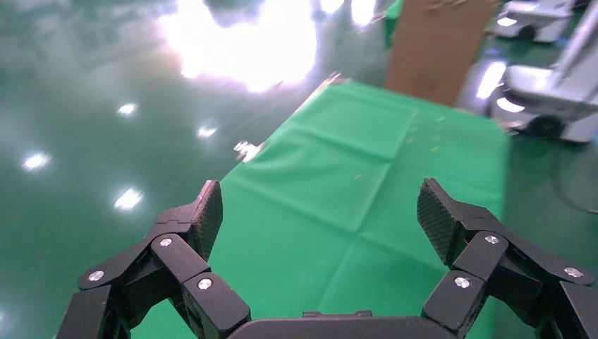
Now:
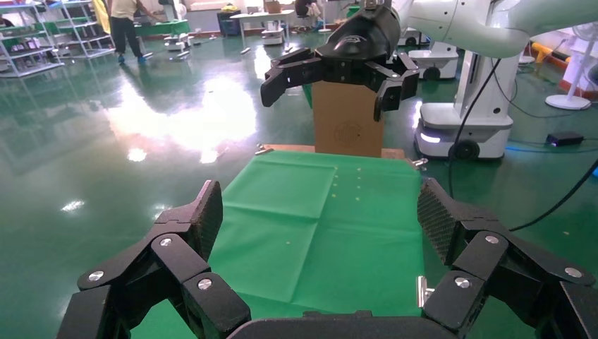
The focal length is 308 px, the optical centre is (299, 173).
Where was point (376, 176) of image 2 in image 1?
[458, 129]
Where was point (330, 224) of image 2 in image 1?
[404, 168]
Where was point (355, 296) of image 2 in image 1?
[424, 243]
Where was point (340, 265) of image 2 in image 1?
[411, 210]
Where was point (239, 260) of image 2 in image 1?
[308, 183]
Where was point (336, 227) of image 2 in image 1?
[410, 172]
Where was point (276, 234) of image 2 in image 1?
[347, 166]
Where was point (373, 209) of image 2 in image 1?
[452, 162]
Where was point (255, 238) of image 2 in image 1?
[325, 165]
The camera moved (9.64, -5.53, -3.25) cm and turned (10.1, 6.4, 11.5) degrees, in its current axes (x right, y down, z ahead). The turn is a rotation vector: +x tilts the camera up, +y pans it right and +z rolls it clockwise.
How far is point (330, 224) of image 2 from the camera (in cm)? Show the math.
Same point in image 1: (404, 168)
Lens distortion: small
With the camera's turn undone = (404, 168) rotated by (-10.1, -6.4, -11.5) degrees = (370, 205)
Parallax in x = 370 - 330 = 40 px
Pixels from centre = 370 - 299 = 71 px
Depth = (focal length · move right - pixels from centre · move ahead) / parallax = (308 · 9.64 - 71 · (-3.25)) / 40 = (2969.12 - (-230.75)) / 40 = 3199.87 / 40 = 80.0 cm
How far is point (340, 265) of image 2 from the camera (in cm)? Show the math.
Same point in image 1: (411, 210)
Lens distortion: small
With the camera's turn undone = (411, 210) rotated by (-10.1, -6.4, -11.5) degrees = (387, 244)
Parallax in x = 387 - 340 = 47 px
Pixels from centre = 387 - 299 = 88 px
Depth = (focal length · move right - pixels from centre · move ahead) / parallax = (308 · 9.64 - 88 · (-3.25)) / 47 = (2969.12 - (-286)) / 47 = 3255.12 / 47 = 69.3 cm
